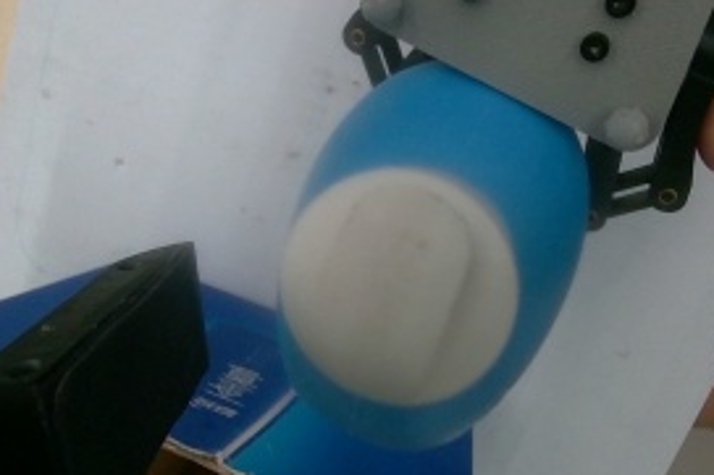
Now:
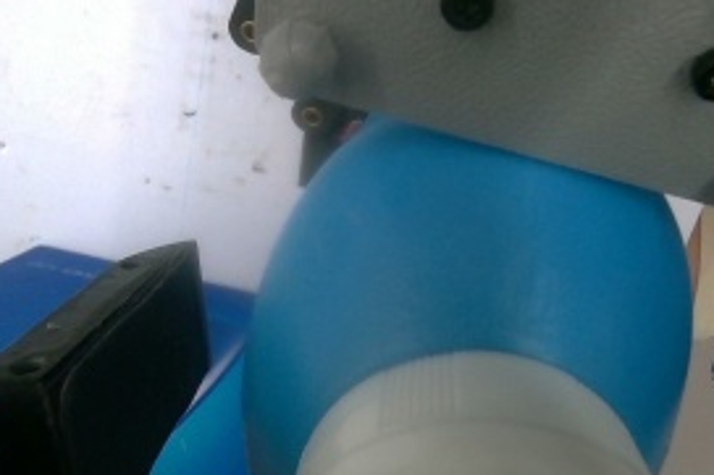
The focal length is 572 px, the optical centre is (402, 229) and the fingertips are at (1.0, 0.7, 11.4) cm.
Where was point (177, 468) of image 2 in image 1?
[264, 466]
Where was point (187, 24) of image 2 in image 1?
[308, 78]
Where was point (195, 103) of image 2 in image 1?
[300, 146]
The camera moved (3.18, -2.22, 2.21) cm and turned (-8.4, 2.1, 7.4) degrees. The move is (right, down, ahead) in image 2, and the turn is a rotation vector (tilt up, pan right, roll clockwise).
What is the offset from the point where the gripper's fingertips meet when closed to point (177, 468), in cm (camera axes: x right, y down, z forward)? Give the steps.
Same point in image 1: (264, 466)
Lens distortion: small
Without the rotation = (264, 466) rotated by (8.4, -2.1, -7.4) degrees = (274, 391)
Disparity in x = 274 − 177 = 97 px
Pixels from centre = 274 − 402 = -128 px
Depth = (focal length × move right − pixels from centre × move ahead) ÷ disparity = (572 × 3.18 − (-128) × 2.21) ÷ 97 = (1818.96 − (-282.88)) ÷ 97 = 2101.84 ÷ 97 = 21.7 cm
Right of the camera = (x − centre x) × depth ÷ focal length = (177 − 402) × 21.7 ÷ 572 = -8.5 cm
Down from the camera = (y − centre y) × depth ÷ focal length = (468 − 229) × 21.7 ÷ 572 = 9.1 cm
Offset = (right, down, depth) − fingertips = (-8.5, 9.1, 21.7) − (1.0, 0.7, 11.4) = (-9.5, 8.4, 10.3) cm
Between the fingers? no
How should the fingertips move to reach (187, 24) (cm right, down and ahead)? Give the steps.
Same point in image 1: (308, 78)
Lens distortion: small
Without the rotation = (308, 78) rotated by (8.4, -2.1, -7.4) degrees = (256, -1)
Disparity in x = 256 − 187 = 69 px
Pixels from centre = 256 − 402 = -146 px
Depth = (focal length × move right − pixels from centre × move ahead) ÷ disparity = (572 × 3.18 − (-146) × 2.21) ÷ 69 = (1818.96 − (-322.66)) ÷ 69 = 2141.62 ÷ 69 = 31.0 cm
Right of the camera ≈ -11.8 cm
Down from the camera ≈ -11.2 cm
Offset = (right, down, depth) − fingertips = (-11.8, -11.2, 31.0) − (1.0, 0.7, 11.4) = (-12.8, -11.9, 19.6) cm
Between the fingers? no
